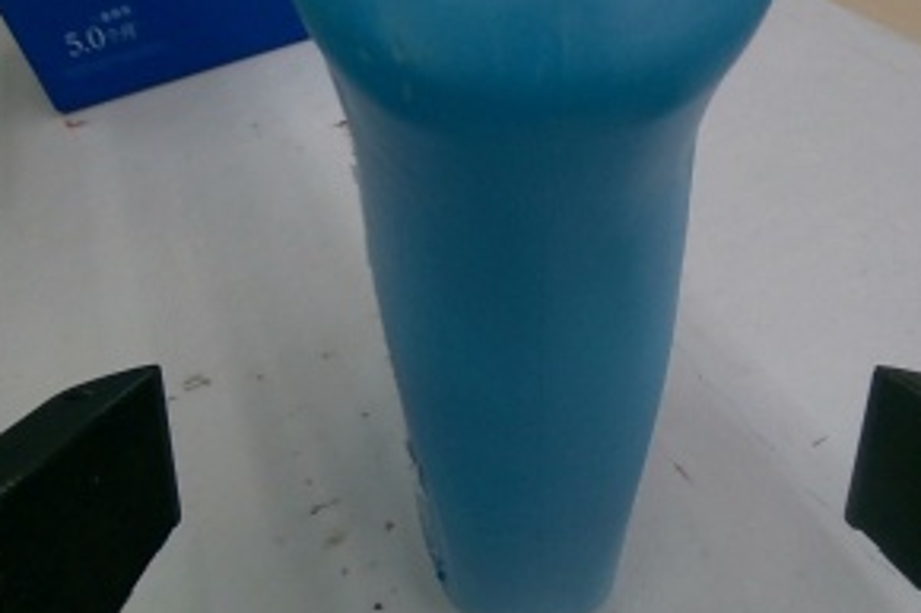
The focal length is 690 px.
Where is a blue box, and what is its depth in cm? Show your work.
Position in the image: (119, 26)
Endpoints: (17, 39), (300, 39)
Apparent span = 300 - 17 = 283 px
Actual span ≈ 12.9 cm
Distance from the camera = focal length × actual span / apparent span = 690 × 12.9 / 283 = 31.5 cm
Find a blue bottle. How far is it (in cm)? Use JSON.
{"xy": [525, 77], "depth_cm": 5.8}
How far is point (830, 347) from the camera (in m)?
0.21
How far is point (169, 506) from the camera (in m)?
0.09
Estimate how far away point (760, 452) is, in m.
0.19
